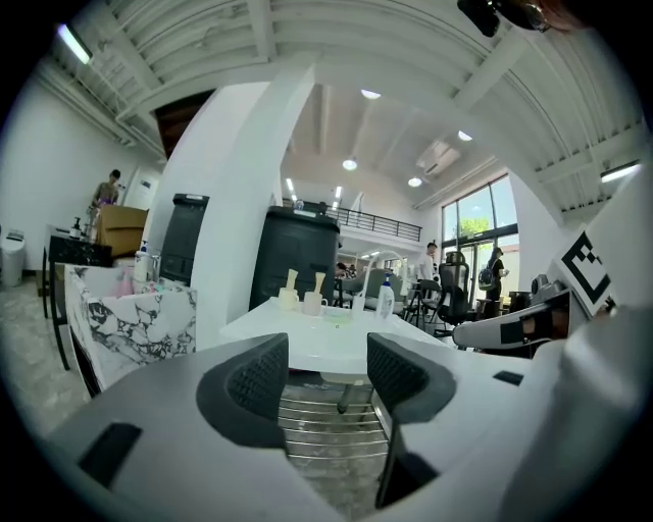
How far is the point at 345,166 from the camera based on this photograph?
5504 millimetres

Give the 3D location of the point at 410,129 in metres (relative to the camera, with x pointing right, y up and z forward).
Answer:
(2.449, 3.889, 3.491)

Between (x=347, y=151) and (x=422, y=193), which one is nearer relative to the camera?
(x=347, y=151)

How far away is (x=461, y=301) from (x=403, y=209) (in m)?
5.884

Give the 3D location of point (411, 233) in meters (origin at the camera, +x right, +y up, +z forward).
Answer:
(3.727, 1.133, 6.423)

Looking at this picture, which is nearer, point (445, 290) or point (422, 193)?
point (445, 290)

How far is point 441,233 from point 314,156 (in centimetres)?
633.5

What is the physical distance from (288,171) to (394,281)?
5.936m

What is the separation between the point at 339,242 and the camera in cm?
107.9

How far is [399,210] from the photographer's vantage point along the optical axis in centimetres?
629.7

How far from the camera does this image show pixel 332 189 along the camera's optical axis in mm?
5906

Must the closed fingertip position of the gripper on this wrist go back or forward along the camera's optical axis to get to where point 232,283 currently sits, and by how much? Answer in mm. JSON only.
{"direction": "forward", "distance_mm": 479}

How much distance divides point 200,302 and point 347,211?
624.2cm

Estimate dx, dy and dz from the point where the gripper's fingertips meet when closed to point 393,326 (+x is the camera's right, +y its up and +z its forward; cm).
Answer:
(29.7, -27.0, 55.6)

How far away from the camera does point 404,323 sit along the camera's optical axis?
0.694 meters

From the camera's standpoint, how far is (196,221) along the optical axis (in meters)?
0.772

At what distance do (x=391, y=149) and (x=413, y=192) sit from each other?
2541 millimetres

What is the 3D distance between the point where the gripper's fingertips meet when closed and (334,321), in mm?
619

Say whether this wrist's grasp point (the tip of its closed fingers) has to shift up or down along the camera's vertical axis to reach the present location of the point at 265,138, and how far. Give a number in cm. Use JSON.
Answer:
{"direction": "up", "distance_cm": 66.5}

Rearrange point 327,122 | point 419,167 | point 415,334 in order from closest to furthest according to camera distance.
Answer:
point 415,334, point 327,122, point 419,167

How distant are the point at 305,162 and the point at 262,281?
6.142 meters

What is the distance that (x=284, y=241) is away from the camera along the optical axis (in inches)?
35.81

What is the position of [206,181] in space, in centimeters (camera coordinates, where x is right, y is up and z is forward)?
(-86.0, 54.3, 84.7)

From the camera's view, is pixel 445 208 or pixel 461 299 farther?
pixel 445 208

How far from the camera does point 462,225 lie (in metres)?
4.833

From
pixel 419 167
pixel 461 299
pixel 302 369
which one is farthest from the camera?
pixel 419 167

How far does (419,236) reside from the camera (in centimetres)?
649.4
